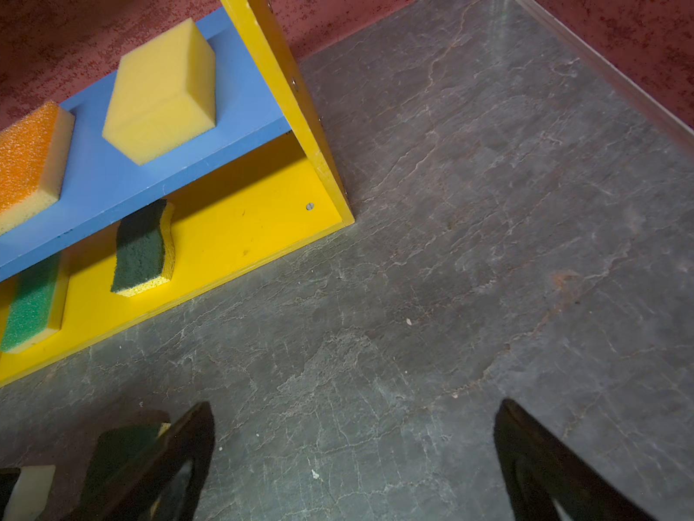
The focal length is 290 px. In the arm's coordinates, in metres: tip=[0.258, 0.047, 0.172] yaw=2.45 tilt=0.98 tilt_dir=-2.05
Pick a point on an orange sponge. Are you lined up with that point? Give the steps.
Orange sponge: at (15, 171)
Going straight down, the gripper lands at: (413, 422)
Gap right in the image ~ -0.287 m
Gap up in the image ~ 0.168 m
Image right, in the arm's axes = (cos(yaw), sin(yaw)) = (cos(2.45), sin(2.45)) = (-0.770, 0.638)
Image up, in the arm's axes = (-sin(yaw), cos(yaw)) = (-0.638, -0.770)
Move = gap right * image right + gap up * image up = -0.287 * (-0.770, 0.638) + 0.168 * (-0.638, -0.770) = (0.114, -0.312) m
Target = tip + move = (0.258, 0.047) + (0.114, -0.312) = (0.372, -0.265) m
Length of the move = sqrt(0.114**2 + (-0.312)**2) = 0.332 m
Lined up (within 0.02 m)? 0.332 >= 0.02, so no
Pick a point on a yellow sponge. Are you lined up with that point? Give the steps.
Yellow sponge: at (158, 85)
Going straight down, the gripper lands at: (413, 422)
Gap right in the image ~ -0.137 m
Gap up in the image ~ 0.195 m
Image right, in the arm's axes = (cos(yaw), sin(yaw)) = (cos(2.45), sin(2.45)) = (-0.770, 0.638)
Image up, in the arm's axes = (-sin(yaw), cos(yaw)) = (-0.638, -0.770)
Move = gap right * image right + gap up * image up = -0.137 * (-0.770, 0.638) + 0.195 * (-0.638, -0.770) = (-0.019, -0.238) m
Target = tip + move = (0.258, 0.047) + (-0.019, -0.238) = (0.239, -0.191) m
Length of the move = sqrt((-0.019)**2 + (-0.238)**2) = 0.239 m
Lined up (within 0.02 m)? 0.239 >= 0.02, so no
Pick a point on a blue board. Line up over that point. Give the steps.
Blue board: at (95, 188)
Going straight down, the gripper lands at: (413, 422)
Gap right in the image ~ -0.217 m
Gap up in the image ~ 0.152 m
Image right, in the arm's axes = (cos(yaw), sin(yaw)) = (cos(2.45), sin(2.45)) = (-0.770, 0.638)
Image up, in the arm's axes = (-sin(yaw), cos(yaw)) = (-0.638, -0.770)
Move = gap right * image right + gap up * image up = -0.217 * (-0.770, 0.638) + 0.152 * (-0.638, -0.770) = (0.070, -0.255) m
Target = tip + move = (0.258, 0.047) + (0.070, -0.255) = (0.328, -0.208) m
Length of the move = sqrt(0.070**2 + (-0.255)**2) = 0.264 m
Already lined up (within 0.02 m)? 0.264 >= 0.02, so no
